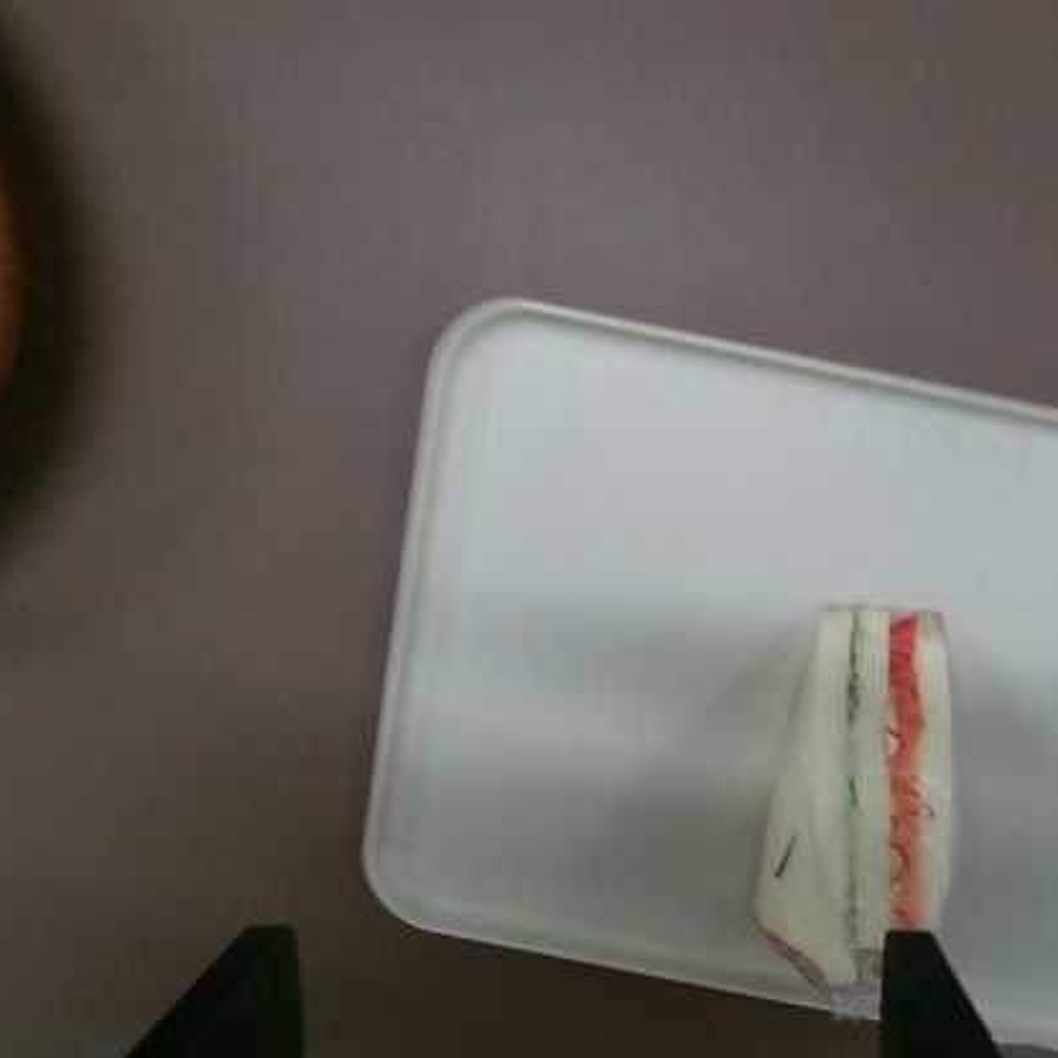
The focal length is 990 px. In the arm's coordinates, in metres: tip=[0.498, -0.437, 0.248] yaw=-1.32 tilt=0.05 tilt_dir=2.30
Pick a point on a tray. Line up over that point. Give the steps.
Tray: at (646, 503)
Where the gripper would land: (664, 642)
Error right in the image ≈ -0.006 m
Error up in the image ≈ 0.056 m
Image right, in the arm's axes = (cos(yaw), sin(yaw)) = (cos(-1.32), sin(-1.32)) = (0.248, -0.969)
Image up, in the arm's axes = (-sin(yaw), cos(yaw)) = (0.969, 0.248)
Move = error right · image right + error up · image up = -0.006 · (0.248, -0.969) + 0.056 · (0.969, 0.248) = (0.053, 0.020) m
Target = tip + move = (0.498, -0.437) + (0.053, 0.020) = (0.551, -0.417) m
Distance to move = √(0.053² + 0.020²) = 0.057 m
Lined up already (within 0.02 m)? 0.057 ≥ 0.02, so no
